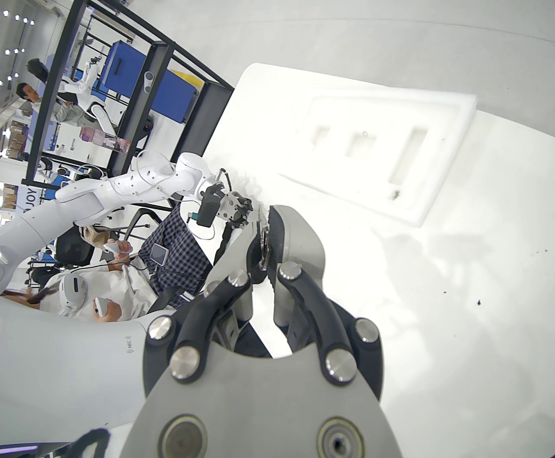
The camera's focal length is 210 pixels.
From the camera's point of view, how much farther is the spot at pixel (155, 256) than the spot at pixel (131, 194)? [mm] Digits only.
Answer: 409
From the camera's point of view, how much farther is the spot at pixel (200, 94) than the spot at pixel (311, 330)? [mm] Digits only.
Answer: 1189
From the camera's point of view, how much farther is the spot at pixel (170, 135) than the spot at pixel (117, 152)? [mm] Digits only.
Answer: 1267
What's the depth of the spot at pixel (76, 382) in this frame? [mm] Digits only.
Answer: 320
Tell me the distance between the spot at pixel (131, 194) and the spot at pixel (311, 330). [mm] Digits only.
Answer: 572
